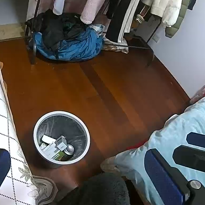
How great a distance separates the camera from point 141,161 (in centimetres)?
49.6

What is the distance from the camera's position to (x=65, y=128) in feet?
2.59

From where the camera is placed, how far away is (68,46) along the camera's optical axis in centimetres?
117.1

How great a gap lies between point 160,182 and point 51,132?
781 millimetres

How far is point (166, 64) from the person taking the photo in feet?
6.29

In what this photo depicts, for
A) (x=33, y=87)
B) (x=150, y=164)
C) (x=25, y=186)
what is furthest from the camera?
(x=33, y=87)

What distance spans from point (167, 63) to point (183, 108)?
587mm

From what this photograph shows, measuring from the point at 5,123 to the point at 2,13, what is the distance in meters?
1.70

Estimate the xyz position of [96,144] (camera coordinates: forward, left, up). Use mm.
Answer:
(1014, 32, -267)

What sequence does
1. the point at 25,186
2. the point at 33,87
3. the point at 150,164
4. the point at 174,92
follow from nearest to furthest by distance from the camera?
the point at 150,164, the point at 25,186, the point at 33,87, the point at 174,92

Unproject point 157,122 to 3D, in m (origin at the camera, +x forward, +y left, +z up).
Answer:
(1.376, -0.487, -0.171)

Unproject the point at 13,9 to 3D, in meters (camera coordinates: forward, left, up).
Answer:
(1.542, 1.052, 1.168)

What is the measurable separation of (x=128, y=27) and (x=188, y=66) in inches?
37.03

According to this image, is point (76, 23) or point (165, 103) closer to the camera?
point (76, 23)

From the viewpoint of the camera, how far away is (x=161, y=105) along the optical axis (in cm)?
154.1

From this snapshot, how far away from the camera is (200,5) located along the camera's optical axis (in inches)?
52.08

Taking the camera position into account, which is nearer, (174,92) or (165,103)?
(165,103)

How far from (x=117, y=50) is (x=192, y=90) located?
1009mm

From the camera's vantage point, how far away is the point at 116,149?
1.05 metres

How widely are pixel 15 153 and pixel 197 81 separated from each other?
1.90 meters

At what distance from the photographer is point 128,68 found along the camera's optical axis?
1.64 m

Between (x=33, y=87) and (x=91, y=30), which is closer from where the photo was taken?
(x=33, y=87)

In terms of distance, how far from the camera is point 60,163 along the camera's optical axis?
0.59 m
